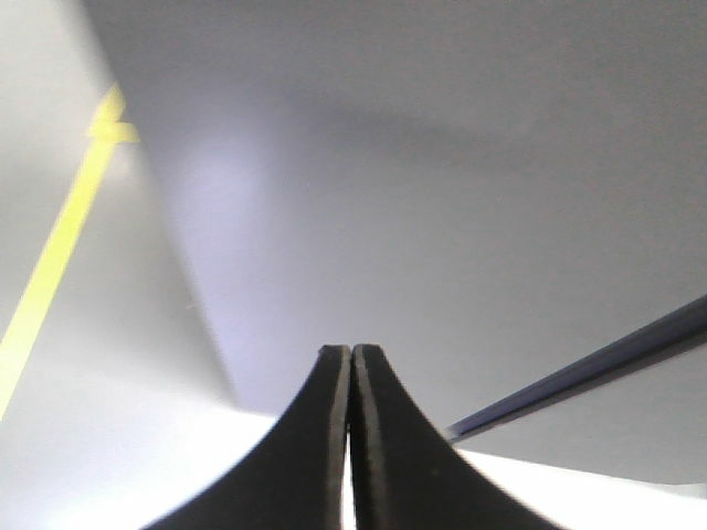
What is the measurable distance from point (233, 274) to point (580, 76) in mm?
322

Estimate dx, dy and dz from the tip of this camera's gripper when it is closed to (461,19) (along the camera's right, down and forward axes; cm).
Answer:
(4.3, -11.9, 9.5)

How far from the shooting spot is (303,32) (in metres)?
0.231

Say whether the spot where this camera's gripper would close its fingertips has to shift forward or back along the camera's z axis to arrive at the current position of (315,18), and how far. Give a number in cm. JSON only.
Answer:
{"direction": "forward", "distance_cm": 10.3}

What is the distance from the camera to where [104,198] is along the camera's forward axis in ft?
4.323

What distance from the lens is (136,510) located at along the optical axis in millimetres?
1011

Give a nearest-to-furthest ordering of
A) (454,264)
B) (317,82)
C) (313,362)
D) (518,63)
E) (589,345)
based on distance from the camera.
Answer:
(518,63) → (317,82) → (454,264) → (589,345) → (313,362)

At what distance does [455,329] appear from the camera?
497 mm

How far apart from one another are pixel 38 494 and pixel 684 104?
1174 millimetres

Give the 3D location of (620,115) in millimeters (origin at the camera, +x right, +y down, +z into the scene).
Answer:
(120, -58, 247)

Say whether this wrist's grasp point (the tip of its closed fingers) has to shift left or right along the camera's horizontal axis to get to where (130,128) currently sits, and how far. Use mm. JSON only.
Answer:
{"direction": "left", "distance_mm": 122}

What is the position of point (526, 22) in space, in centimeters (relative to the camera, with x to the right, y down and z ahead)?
(6.7, -8.6, 21.3)

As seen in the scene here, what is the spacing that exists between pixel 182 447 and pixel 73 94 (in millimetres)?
962

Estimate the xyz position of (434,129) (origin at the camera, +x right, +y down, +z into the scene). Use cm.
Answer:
(4.1, -5.8, 27.2)

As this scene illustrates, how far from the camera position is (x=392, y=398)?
9.2cm

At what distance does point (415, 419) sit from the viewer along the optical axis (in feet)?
0.284

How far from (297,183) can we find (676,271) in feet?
0.775

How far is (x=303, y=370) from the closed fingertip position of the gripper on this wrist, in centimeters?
60.8

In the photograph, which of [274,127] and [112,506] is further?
[112,506]

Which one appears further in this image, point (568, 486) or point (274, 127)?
point (568, 486)

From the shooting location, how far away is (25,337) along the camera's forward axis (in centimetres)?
114.2

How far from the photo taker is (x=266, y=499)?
2.51 inches

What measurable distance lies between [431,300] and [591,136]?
0.217 m

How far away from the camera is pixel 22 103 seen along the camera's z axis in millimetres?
1416

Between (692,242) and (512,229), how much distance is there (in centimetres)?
9.4

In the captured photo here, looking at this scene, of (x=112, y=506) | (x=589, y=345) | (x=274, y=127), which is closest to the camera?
(x=274, y=127)

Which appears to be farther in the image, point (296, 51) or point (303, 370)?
point (303, 370)
